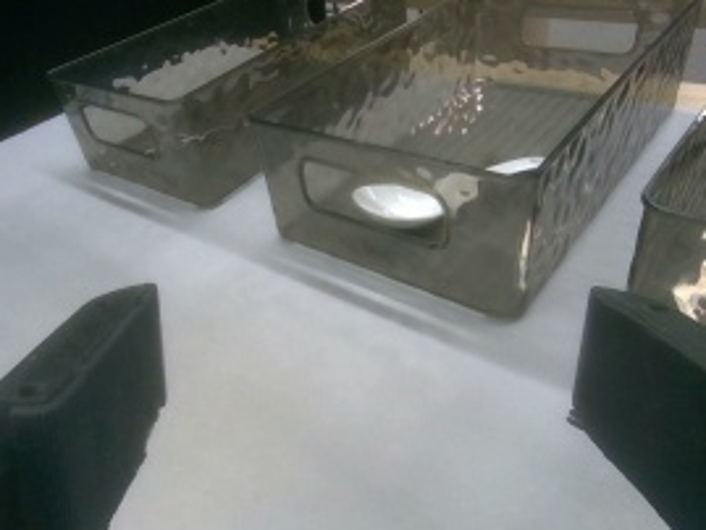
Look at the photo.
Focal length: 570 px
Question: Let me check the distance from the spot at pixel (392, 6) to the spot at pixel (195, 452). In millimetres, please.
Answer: approx. 387 millimeters

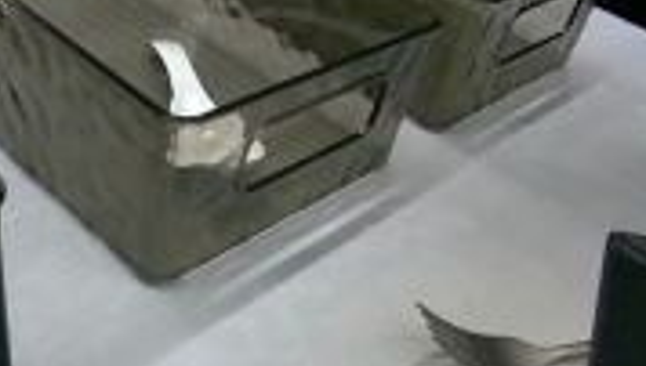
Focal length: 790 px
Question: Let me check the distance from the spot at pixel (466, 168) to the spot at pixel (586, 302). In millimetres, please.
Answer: approx. 93 millimeters

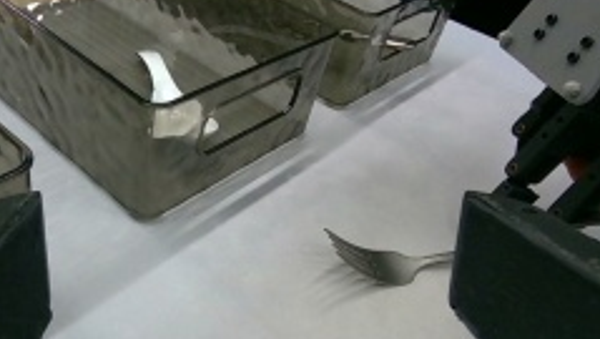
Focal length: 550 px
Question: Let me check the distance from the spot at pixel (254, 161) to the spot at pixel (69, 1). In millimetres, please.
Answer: approx. 250 millimeters

